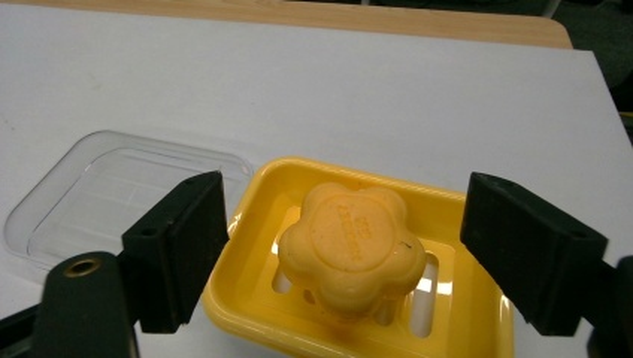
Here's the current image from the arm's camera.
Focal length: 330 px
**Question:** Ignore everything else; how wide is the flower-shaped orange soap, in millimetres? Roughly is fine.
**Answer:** 59

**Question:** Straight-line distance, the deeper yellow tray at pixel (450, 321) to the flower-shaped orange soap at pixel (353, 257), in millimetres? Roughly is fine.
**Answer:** 63

